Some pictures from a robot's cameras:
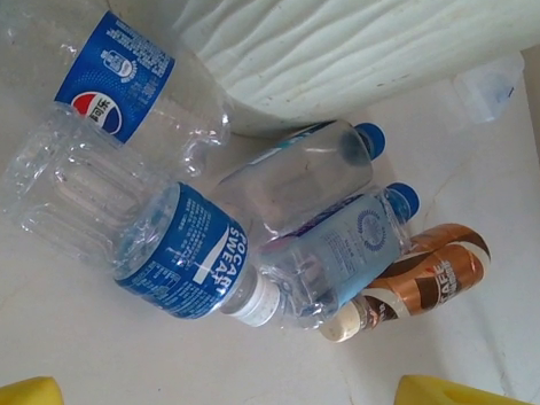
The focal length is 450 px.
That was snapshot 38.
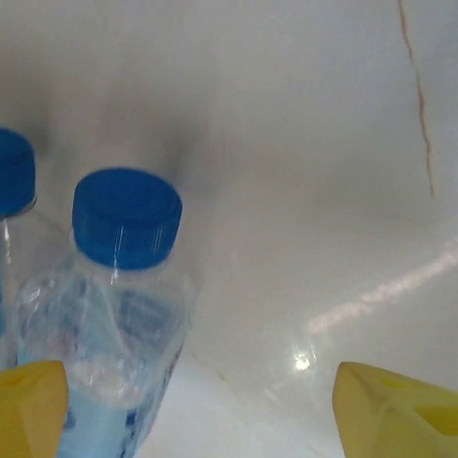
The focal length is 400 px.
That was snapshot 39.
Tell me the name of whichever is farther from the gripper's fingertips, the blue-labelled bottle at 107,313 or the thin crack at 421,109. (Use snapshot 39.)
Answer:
the thin crack
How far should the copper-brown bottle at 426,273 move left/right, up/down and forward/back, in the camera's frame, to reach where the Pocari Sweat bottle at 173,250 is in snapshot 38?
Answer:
left by 0.179 metres; up by 0.023 metres; back by 0.126 metres
